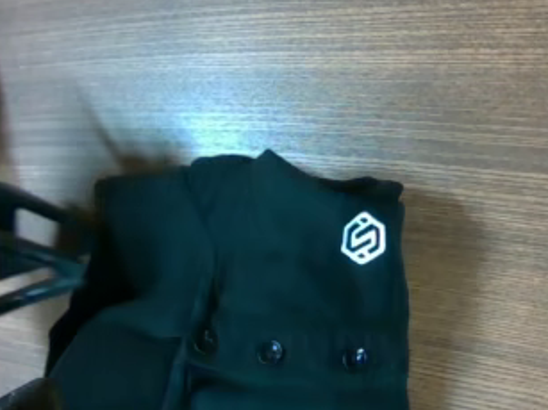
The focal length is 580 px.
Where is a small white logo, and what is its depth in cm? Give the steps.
Location: (365, 232)
Endpoints: (347, 256), (380, 223)
Size in pixels = sqrt((380 - 347)^2 + (256 - 223)^2) = 47 px
Real size ≈ 2.3 cm
Depth = focal length * real size / size in pixels = 580 * 2.3 / 47 = 28.4 cm
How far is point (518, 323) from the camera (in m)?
0.302
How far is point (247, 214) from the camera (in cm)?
32.4
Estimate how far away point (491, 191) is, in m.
0.314
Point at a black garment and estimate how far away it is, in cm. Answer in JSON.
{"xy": [229, 334], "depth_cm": 30.2}
